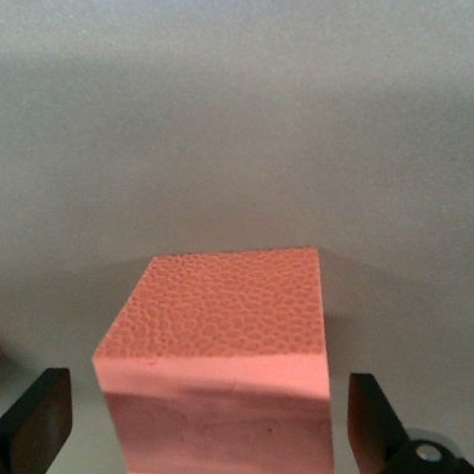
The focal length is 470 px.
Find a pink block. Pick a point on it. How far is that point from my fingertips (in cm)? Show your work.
Where the fingertips would meet: at (210, 397), depth ≈ 16.4 cm
Pink block: at (210, 358), depth ≈ 11.4 cm
Forward = object depth - fingertip depth = 11.4 - 16.4 = -5.0 cm
Right of the fingertips ≈ 0.3 cm
Down from the fingertips ≈ -2.8 cm
Total distance = √(forward² + right² + down²) = √((-5.0)² + 0.3² + (-2.8)²) = 5.7 cm
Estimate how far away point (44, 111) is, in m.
0.159
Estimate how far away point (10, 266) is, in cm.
18.3
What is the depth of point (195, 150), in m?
0.157
